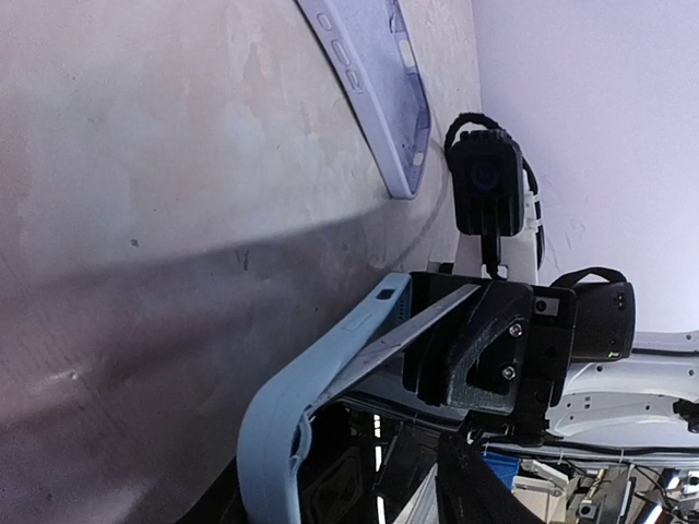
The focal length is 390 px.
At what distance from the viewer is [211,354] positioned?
0.312ft

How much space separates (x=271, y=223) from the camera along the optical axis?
0.377 ft

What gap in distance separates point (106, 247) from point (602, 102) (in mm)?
710

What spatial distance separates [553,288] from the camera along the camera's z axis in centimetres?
18.6

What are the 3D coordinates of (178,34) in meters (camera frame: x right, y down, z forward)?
(-0.041, -0.055, 0.075)

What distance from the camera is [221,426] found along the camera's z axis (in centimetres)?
9.8

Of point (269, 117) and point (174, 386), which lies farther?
point (269, 117)

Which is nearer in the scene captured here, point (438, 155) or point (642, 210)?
point (438, 155)

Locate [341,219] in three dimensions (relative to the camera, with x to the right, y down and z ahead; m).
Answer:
(-0.004, -0.017, 0.156)

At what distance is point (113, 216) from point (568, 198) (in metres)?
0.69

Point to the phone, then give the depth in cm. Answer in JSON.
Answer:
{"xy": [406, 331], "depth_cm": 11.3}

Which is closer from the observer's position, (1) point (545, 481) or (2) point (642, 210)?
(2) point (642, 210)

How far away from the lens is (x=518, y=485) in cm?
121.9

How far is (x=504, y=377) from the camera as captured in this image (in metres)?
0.17

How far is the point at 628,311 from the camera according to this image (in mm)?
210

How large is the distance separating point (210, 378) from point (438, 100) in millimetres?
282

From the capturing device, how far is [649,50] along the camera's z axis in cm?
44.9

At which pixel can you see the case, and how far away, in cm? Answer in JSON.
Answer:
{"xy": [328, 371], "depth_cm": 7.7}

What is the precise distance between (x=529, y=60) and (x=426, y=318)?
63.5 centimetres
